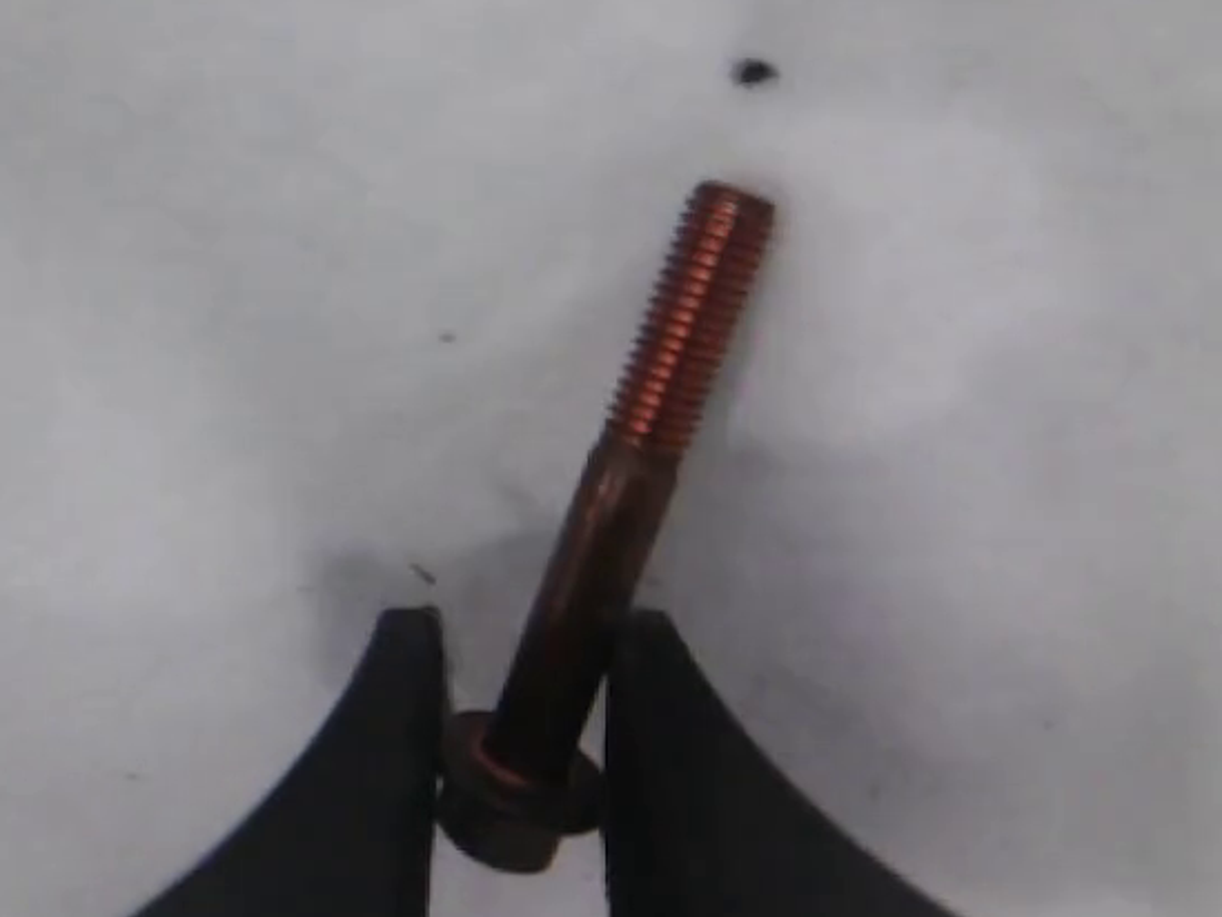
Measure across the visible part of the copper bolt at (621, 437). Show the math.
Actual span ≈ 7.0 cm
Edge pixels: (494, 866), (695, 190)
Span in the image = √((695 - 494)² + (866 - 190)²) = 705 px
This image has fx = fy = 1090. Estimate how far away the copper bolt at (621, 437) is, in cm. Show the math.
Depth = focal length · actual span / span in the image = 1090 · 7.0 / 705 = 10.8 cm
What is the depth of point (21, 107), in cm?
11.7
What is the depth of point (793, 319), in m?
0.115
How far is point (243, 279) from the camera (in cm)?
12.1
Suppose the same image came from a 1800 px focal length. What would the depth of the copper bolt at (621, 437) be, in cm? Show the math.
Depth = focal length · actual span / span in the image = 1800 · 7.0 / 705 = 17.9 cm
